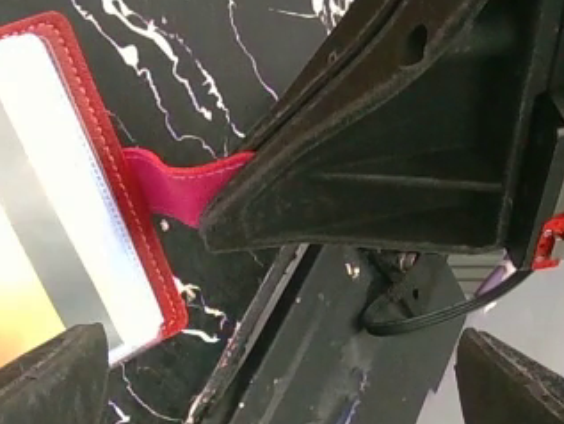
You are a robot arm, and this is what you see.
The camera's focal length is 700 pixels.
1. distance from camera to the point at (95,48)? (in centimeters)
23.4 centimeters
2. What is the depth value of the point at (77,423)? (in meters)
0.125 meters
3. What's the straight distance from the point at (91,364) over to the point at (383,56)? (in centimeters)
8.9 centimeters
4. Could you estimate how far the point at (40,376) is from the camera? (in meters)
0.108 meters
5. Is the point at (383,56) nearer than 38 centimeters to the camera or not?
yes
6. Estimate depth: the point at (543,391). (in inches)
4.0 inches
